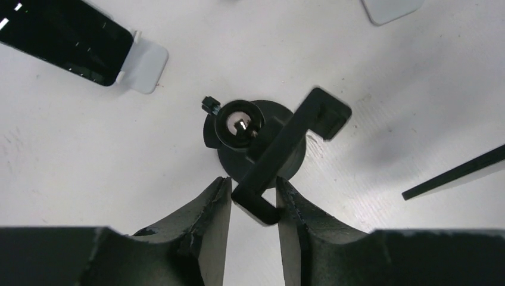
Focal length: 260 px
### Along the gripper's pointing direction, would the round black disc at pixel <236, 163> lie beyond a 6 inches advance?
No

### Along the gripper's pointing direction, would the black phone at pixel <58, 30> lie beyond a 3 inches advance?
Yes

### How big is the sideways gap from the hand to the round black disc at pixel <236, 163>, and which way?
Around 0.024 metres left.

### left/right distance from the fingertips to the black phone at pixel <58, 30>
Probably 0.188 metres left.

